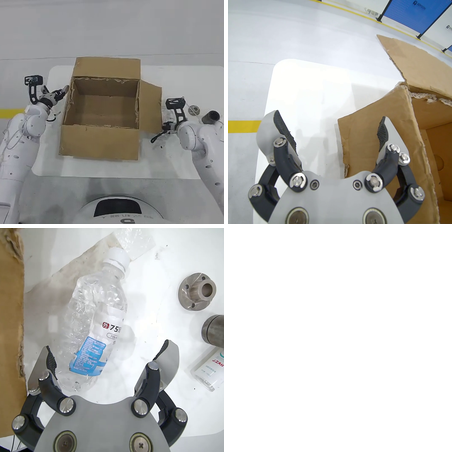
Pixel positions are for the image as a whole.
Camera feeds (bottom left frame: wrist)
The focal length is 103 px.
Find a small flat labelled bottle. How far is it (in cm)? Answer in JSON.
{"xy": [216, 365], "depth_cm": 15.2}
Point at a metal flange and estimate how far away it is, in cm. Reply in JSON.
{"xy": [197, 292], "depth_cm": 13.3}
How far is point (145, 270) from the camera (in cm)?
15.0
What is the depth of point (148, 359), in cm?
18.2
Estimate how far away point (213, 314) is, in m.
0.163
